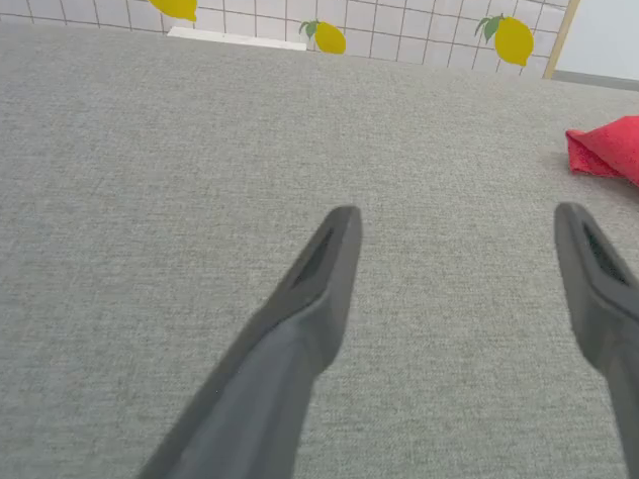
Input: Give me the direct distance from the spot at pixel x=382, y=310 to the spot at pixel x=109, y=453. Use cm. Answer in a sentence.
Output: A straight line from the spot at pixel x=382, y=310 to the spot at pixel x=109, y=453 would be 9.4 cm long.
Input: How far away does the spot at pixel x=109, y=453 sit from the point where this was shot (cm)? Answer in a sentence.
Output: The distance between the lens and the spot at pixel x=109, y=453 is 16.2 cm.
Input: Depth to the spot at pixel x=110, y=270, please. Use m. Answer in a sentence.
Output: The spot at pixel x=110, y=270 sits 0.206 m from the camera.
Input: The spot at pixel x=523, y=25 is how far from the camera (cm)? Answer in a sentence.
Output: Looking through the camera, the spot at pixel x=523, y=25 is about 75.3 cm away.
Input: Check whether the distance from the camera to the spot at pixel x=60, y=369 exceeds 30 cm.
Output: Nope
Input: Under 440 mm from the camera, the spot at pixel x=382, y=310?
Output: Yep
